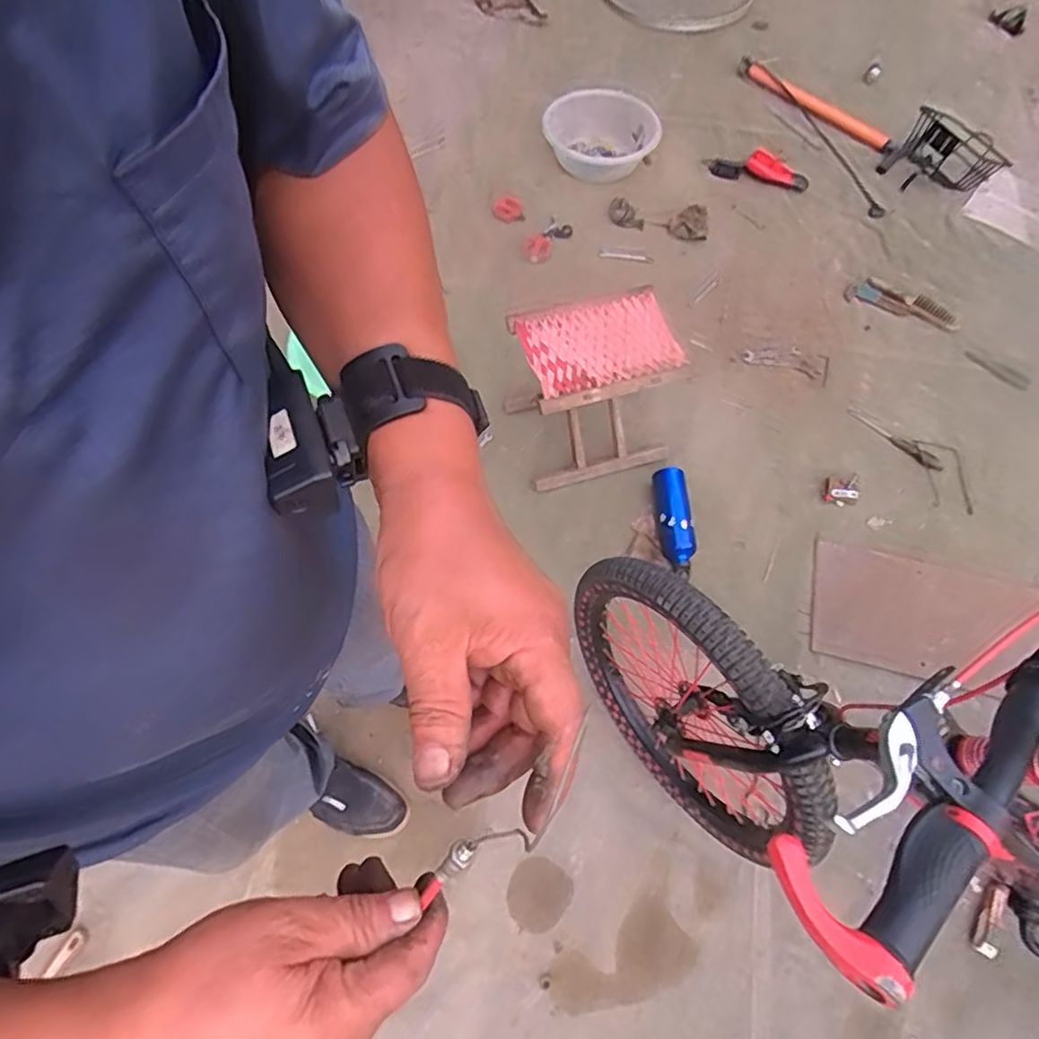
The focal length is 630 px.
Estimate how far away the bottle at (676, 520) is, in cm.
135.7
